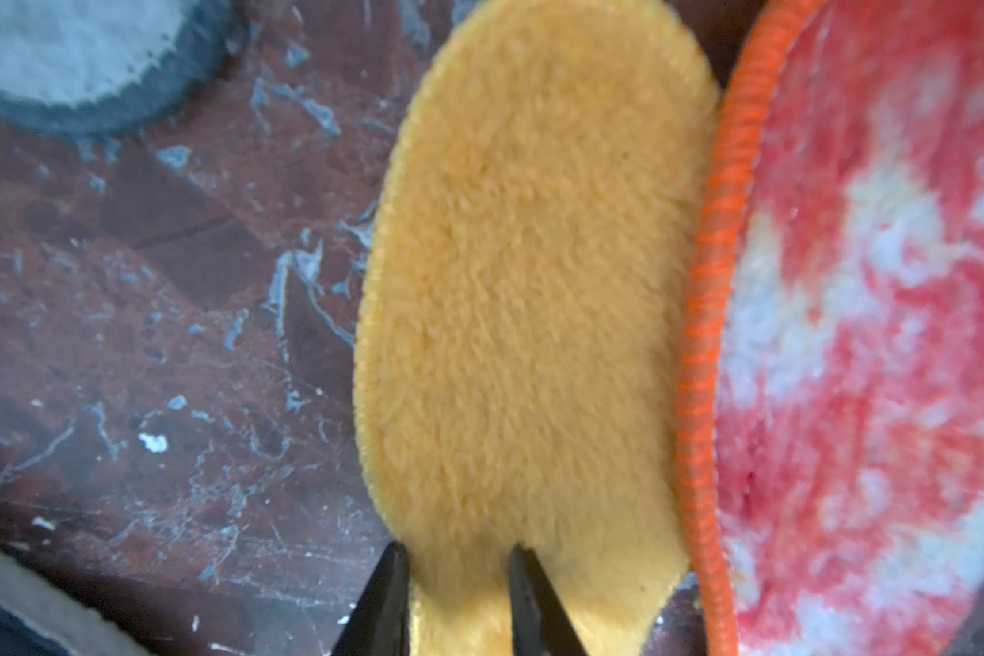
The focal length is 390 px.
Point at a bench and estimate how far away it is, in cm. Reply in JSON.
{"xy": [121, 358], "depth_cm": 8.5}
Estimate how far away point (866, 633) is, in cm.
8.6
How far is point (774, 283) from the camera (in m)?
0.070
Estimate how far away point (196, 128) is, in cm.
7.1
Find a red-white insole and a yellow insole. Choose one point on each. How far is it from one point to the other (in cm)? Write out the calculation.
Red-white insole: pixel (868, 358), depth ≈ 7.2 cm
Yellow insole: pixel (527, 299), depth ≈ 7.5 cm
Gap in the image plane ≈ 6.4 cm
Depth gap = 7.5 − 7.2 = 0.3 cm
Total distance = √(gap in the image plane² + depth gap²) = √(6.4² + 0.3²) = 6.4 cm
